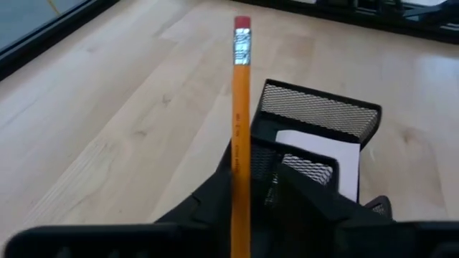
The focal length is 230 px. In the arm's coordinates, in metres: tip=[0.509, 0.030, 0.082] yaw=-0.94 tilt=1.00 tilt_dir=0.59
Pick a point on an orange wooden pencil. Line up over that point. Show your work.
Orange wooden pencil: pixel (242, 122)
Spot straight below the gripper: (252, 172)
Gap right in the image: about -0.007 m
Gap up in the image: about 0.010 m
Image right, in the arm's axes = (cos(yaw), sin(yaw)) = (cos(-0.94), sin(-0.94)) = (0.590, -0.808)
Image up, in the arm's axes = (-sin(yaw), cos(yaw)) = (0.808, 0.590)
Move = gap right * image right + gap up * image up = -0.007 * (0.590, -0.808) + 0.010 * (0.808, 0.590) = (0.004, 0.012) m
New position = tip + move = (0.509, 0.030) + (0.004, 0.012) = (0.513, 0.042) m
Length of the move = sqrt(0.004^2 + 0.012^2) = 0.013 m
Already lined up (within 0.02 m)? 0.013 < 0.02, so yes
